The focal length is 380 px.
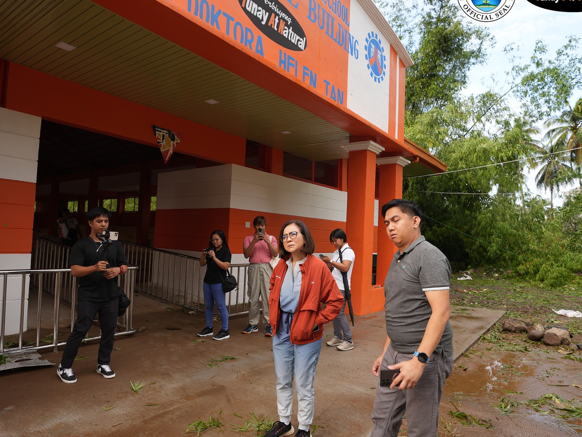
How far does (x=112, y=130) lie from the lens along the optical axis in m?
6.57

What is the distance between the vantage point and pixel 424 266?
2113 mm

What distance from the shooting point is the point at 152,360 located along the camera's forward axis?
4699 millimetres

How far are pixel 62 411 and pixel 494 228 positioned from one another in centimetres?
1553

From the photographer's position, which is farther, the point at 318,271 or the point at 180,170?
the point at 180,170

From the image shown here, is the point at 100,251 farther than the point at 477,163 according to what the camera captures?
No

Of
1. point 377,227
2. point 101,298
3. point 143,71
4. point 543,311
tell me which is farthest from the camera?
point 377,227

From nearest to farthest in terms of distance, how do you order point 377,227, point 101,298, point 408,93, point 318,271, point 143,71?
point 318,271 < point 101,298 < point 143,71 < point 377,227 < point 408,93

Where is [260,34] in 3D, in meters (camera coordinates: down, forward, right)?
(-2.48, 5.13, -0.42)

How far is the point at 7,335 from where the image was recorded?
531 centimetres

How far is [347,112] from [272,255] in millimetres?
2971

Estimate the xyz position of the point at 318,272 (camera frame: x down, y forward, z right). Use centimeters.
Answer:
(42, 296, 22)

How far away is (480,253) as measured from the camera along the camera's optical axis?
15.9m

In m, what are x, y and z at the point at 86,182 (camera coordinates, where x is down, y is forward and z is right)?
(-1.29, 13.48, -7.26)

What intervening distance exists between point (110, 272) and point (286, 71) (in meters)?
3.64

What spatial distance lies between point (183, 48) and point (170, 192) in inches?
214

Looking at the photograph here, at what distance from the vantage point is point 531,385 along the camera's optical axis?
182 inches

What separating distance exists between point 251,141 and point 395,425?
784 centimetres

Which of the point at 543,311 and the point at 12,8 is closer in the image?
the point at 12,8

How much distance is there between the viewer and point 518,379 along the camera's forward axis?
15.8ft

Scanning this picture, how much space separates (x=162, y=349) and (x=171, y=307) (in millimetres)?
2900

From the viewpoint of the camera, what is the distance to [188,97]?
255 inches

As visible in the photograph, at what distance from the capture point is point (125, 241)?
925cm
